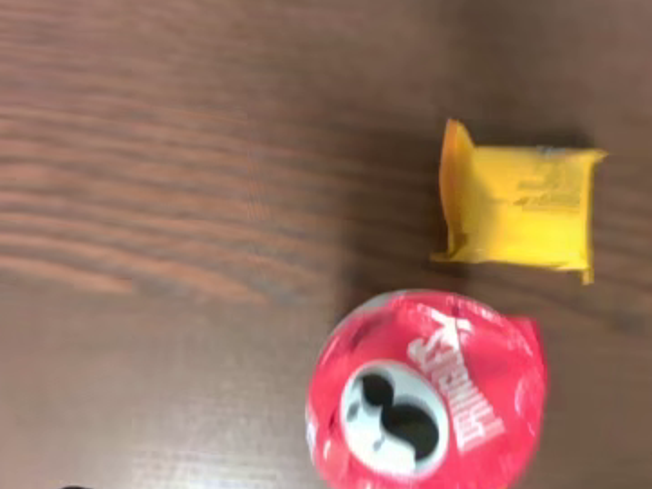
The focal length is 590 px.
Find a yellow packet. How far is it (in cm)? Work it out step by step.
Position in the image: (513, 188)
Endpoints: (442, 190), (590, 212)
Size in pixels = √((590 − 442)² + (212 − 190)²) = 150 px
True size ≈ 6.6 cm
Distance = focal length × true size / size in pixels = 590 × 6.6 / 150 = 26.0 cm
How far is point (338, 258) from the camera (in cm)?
27.3
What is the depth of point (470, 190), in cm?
25.5
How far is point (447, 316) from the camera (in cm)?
17.2
